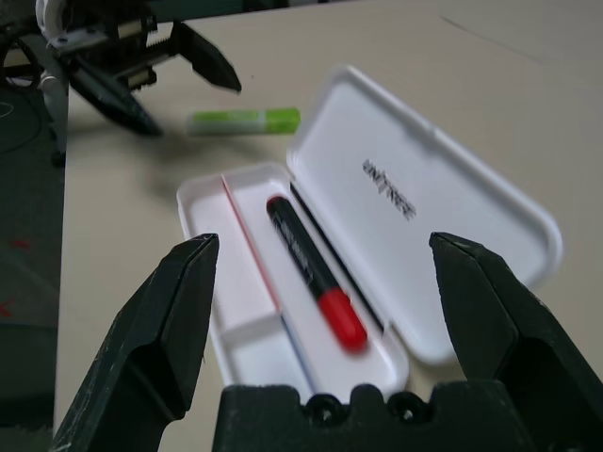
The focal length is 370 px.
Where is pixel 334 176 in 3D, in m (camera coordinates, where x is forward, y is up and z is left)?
(0.261, 0.035, -0.028)

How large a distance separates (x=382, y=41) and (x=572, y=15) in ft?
1.273

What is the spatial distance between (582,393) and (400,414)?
0.032 metres

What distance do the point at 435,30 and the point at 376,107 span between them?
0.461m

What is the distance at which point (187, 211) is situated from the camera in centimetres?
28.0

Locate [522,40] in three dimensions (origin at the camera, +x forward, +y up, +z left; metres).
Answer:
(0.557, 0.286, -0.349)

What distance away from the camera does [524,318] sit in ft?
0.253

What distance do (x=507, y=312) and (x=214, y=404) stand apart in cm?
15.1

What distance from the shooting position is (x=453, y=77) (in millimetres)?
457

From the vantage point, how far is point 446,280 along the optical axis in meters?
0.109

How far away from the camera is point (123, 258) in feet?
0.816

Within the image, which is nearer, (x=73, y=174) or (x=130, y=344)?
(x=130, y=344)

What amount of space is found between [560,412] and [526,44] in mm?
639

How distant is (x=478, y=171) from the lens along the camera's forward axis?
179 millimetres

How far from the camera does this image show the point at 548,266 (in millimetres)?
147

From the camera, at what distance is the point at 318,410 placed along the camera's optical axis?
0.062 meters

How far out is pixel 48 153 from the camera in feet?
5.416

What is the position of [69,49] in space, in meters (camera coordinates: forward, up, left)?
(0.243, 0.118, 0.151)

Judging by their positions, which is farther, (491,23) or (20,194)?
(20,194)

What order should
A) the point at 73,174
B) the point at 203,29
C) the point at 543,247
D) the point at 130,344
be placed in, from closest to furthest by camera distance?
the point at 130,344 → the point at 543,247 → the point at 73,174 → the point at 203,29

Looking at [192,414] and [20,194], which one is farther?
[20,194]

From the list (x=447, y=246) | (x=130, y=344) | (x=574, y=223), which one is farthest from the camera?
(x=574, y=223)
